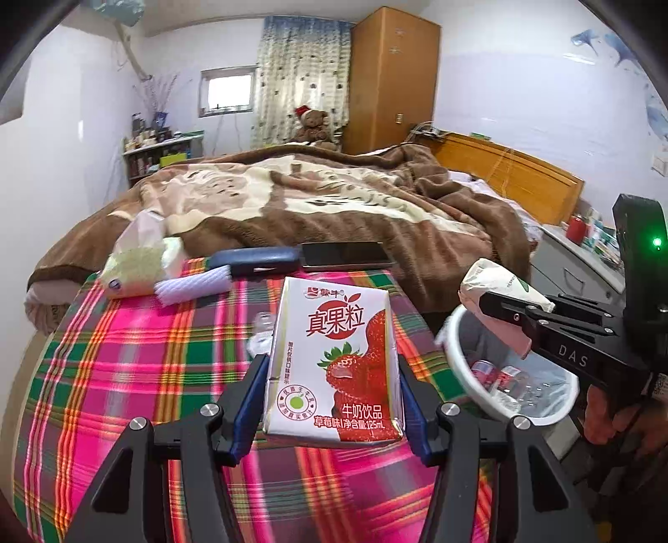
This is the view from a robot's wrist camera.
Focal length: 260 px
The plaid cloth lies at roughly 22.7 cm from the camera.
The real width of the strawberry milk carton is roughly 4.9 cm.
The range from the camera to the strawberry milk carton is 8.9 cm.
